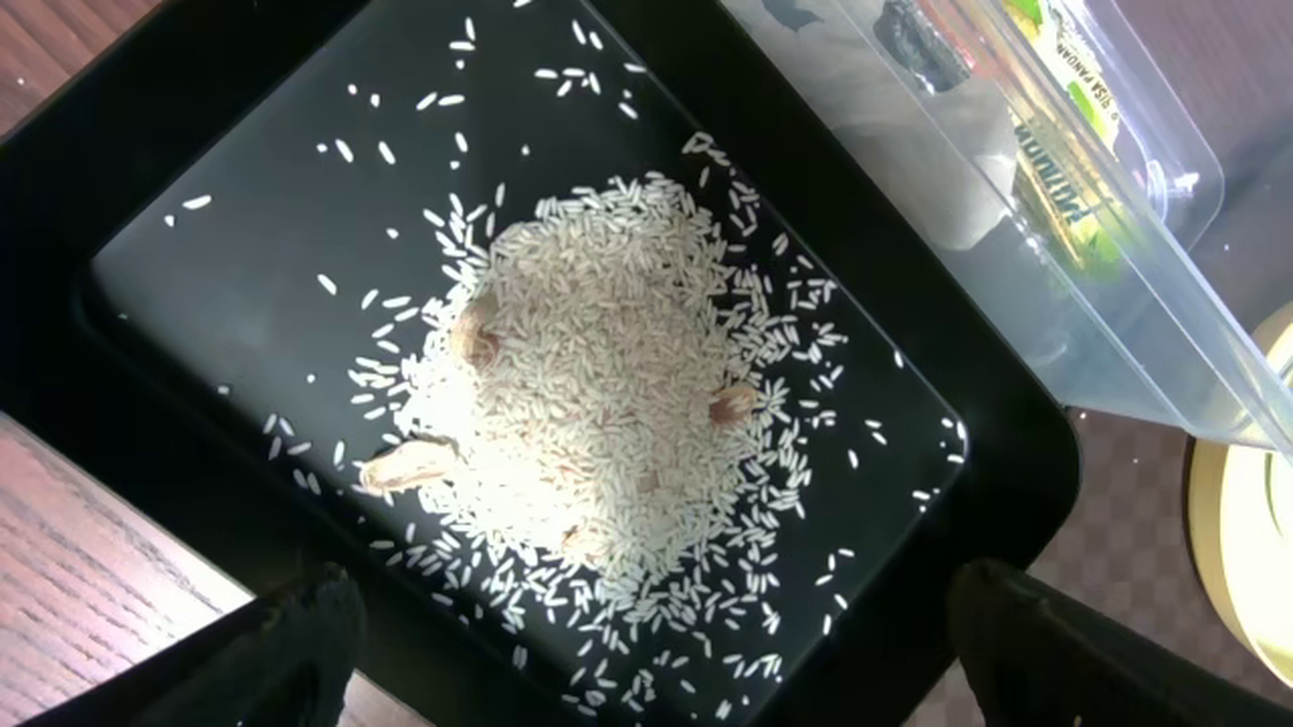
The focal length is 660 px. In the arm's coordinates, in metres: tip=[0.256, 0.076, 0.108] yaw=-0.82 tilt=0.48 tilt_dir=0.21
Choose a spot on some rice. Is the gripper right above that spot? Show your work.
Rice: pixel (597, 394)
Going straight down, the gripper lands at: (554, 456)
Error right in the picture ≈ 0.013 m
Error up in the picture ≈ 0.019 m
Picture right, in the arm's axes = (cos(yaw), sin(yaw)) = (cos(-0.82), sin(-0.82)) = (0.682, -0.731)
Picture up, in the arm's axes = (-sin(yaw), cos(yaw)) = (0.731, 0.682)
Move = error right * picture right + error up * picture up = 0.013 * (0.682, -0.731) + 0.019 * (0.731, 0.682) = (0.023, 0.003) m
Goal = tip + move = (0.256, 0.076) + (0.023, 0.003) = (0.279, 0.079) m
Length of the move = sqrt(0.023^2 + 0.003^2) = 0.023 m
Lined up (within 0.02 m)? 0.023 >= 0.02, so no
